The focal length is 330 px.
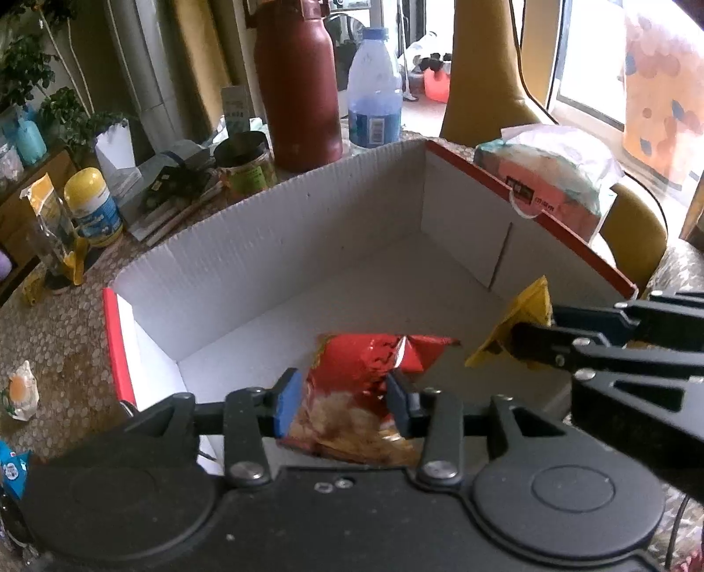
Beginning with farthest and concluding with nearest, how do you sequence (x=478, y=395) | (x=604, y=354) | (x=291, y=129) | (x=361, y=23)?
(x=361, y=23)
(x=291, y=129)
(x=478, y=395)
(x=604, y=354)

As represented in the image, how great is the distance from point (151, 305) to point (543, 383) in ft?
0.998

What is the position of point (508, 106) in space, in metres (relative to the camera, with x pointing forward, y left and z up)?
(0.552, -0.347, 0.413)

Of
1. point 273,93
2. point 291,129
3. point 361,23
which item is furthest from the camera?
point 361,23

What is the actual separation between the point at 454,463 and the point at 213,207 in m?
0.415

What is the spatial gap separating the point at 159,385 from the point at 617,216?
82.6 cm

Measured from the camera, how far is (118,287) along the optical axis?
0.593 feet

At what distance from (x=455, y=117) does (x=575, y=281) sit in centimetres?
62.4

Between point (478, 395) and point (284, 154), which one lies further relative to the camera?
point (284, 154)

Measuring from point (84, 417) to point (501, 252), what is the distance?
0.405m

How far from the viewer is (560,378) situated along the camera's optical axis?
0.725 ft

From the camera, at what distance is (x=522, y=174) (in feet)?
0.939

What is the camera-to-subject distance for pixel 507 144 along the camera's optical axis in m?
0.299

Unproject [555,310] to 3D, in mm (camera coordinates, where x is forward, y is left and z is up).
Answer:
(146, -109, -5)

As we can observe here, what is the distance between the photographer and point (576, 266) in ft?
0.589

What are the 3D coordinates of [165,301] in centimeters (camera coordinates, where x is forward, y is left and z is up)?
(21.4, 13.2, -0.1)

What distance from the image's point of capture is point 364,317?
0.273 meters

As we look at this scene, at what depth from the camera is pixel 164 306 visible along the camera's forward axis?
0.216 metres

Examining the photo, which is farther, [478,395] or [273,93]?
[273,93]

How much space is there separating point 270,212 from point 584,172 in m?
0.313

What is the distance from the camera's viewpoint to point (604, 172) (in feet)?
0.776

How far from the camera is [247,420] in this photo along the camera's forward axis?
0.083 meters

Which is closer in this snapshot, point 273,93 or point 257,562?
point 257,562
